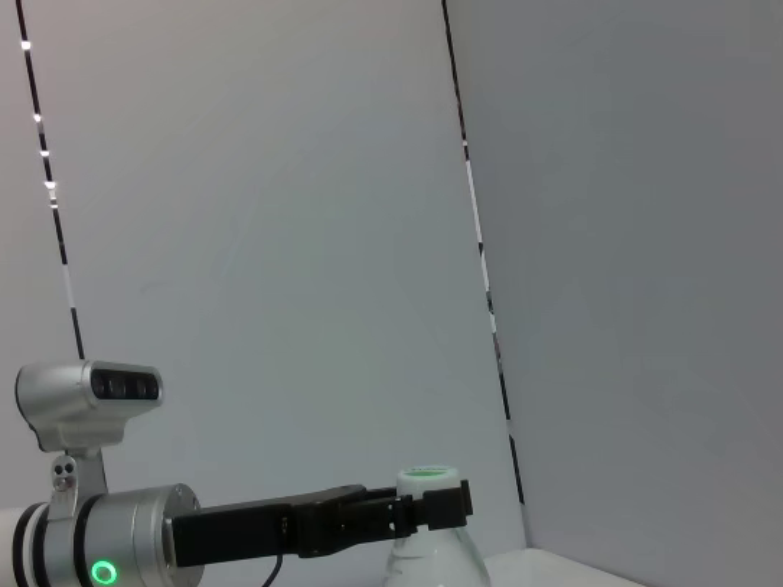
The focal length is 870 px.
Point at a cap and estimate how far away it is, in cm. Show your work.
Location: (418, 479)
Endpoints: (397, 482), (460, 482)
Size in the image = 460 − 397 = 63 px
True size ≈ 3.2 cm
Depth = focal length × true size / size in the image = 870 × 3.2 / 63 = 44.2 cm
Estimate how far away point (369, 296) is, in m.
0.871
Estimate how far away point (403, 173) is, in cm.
88.8
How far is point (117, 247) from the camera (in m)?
0.793
